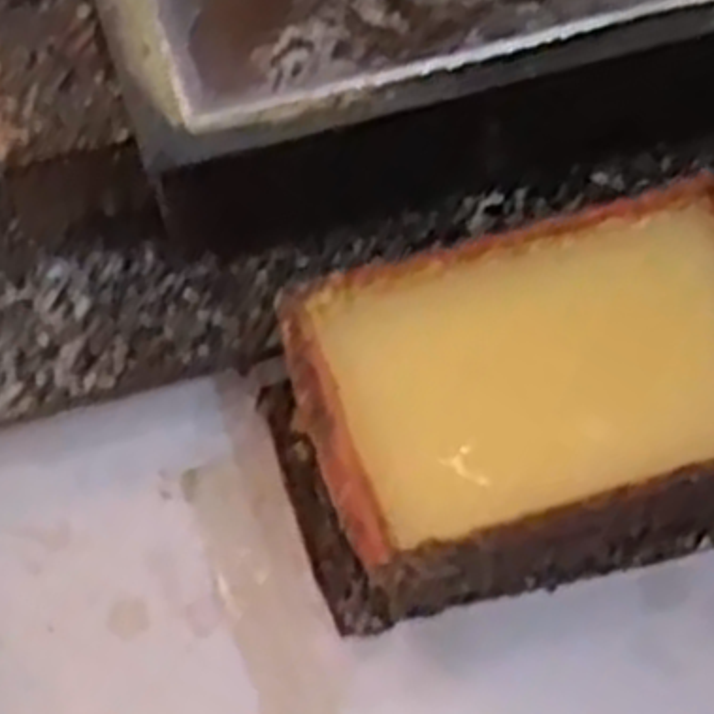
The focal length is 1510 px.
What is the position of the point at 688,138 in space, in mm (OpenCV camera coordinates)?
(155, -102, 706)

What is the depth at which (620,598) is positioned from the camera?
60.8cm

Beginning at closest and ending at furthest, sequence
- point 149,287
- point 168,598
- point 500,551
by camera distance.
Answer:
point 500,551, point 168,598, point 149,287

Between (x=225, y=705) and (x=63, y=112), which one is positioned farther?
(x=63, y=112)

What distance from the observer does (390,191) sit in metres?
0.712

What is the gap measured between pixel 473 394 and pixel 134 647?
0.560ft

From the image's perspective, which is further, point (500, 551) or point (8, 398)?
point (8, 398)

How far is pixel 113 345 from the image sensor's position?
2.214 ft

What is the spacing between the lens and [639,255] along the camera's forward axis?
0.617 metres

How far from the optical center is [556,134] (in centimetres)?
68.6

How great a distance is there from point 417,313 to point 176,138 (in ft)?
0.390

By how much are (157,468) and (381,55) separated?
0.198m

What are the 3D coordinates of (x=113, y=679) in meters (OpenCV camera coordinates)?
(-0.097, 0.129, 0.605)

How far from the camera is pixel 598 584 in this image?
2.005ft

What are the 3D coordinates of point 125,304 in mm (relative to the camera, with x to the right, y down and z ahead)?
(-102, -23, 685)

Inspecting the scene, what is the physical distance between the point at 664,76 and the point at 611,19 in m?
0.035

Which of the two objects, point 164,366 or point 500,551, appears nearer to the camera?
point 500,551

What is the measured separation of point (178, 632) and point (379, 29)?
266 millimetres

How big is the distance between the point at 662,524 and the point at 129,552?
219 mm

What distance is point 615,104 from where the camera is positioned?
677 mm

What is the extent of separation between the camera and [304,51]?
64.7 centimetres

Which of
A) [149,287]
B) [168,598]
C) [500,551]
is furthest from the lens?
[149,287]

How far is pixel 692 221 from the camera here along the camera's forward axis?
622 millimetres
